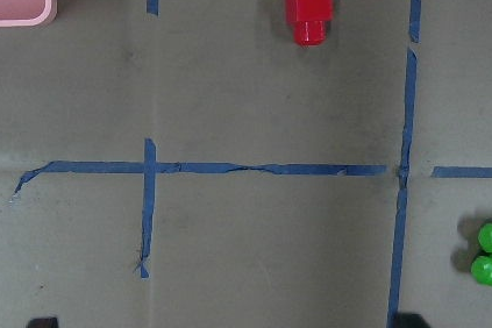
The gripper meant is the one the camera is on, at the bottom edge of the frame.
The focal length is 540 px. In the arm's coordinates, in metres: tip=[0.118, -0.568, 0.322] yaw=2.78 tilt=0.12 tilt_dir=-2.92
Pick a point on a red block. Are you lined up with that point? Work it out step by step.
Red block: pixel (309, 5)
Going straight down, the gripper lands at: (160, 181)
Gap right in the picture: about 0.124 m
Gap up in the picture: about 0.149 m
Picture right, in the arm's axes = (cos(yaw), sin(yaw)) = (cos(2.78), sin(2.78)) = (-0.935, 0.354)
Picture up, in the arm's axes = (-sin(yaw), cos(yaw)) = (-0.354, -0.935)
Move = gap right * picture right + gap up * picture up = 0.124 * (-0.935, 0.354) + 0.149 * (-0.354, -0.935) = (-0.169, -0.095) m
Target = tip + move = (0.118, -0.568) + (-0.169, -0.095) = (-0.051, -0.663) m
Length of the move = sqrt((-0.169)^2 + (-0.095)^2) = 0.194 m
Lined up (within 0.02 m)? 0.194 >= 0.02, so no
